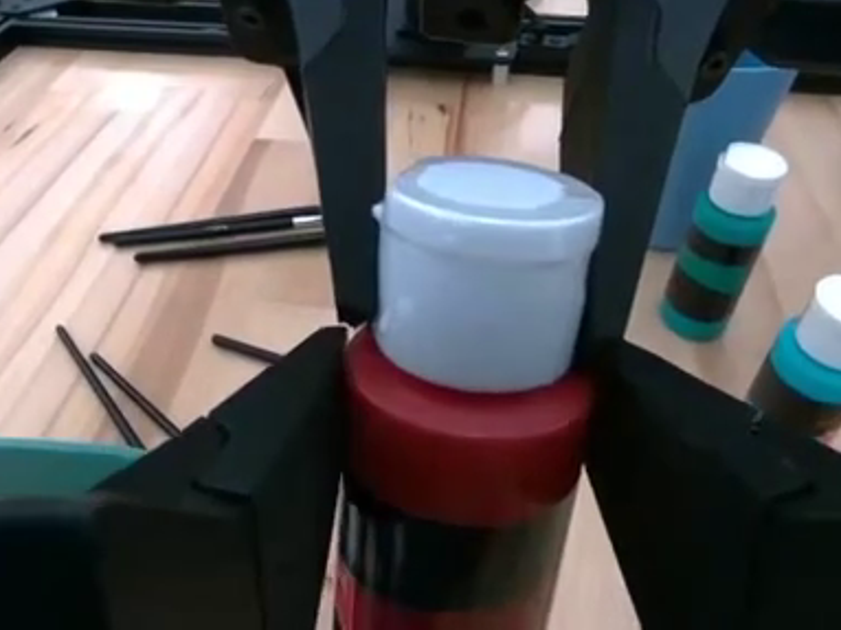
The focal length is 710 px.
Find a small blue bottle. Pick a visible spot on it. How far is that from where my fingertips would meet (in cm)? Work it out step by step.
Where the fingertips would meet: pixel (464, 365), depth ≈ 11.0 cm
Small blue bottle: pixel (732, 220), depth ≈ 30.8 cm
Ahead = object depth − fingertip depth = 30.8 − 11.0 = 19.8 cm
Right of the fingertips ≈ 13.5 cm
Down from the fingertips ≈ -2.8 cm
Straight-line distance = √(ahead² + right² + down²) = √(19.8² + 13.5² + (-2.8)²) = 24.1 cm
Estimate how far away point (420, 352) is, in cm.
8.1
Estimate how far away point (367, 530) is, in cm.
8.7
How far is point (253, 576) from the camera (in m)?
0.061
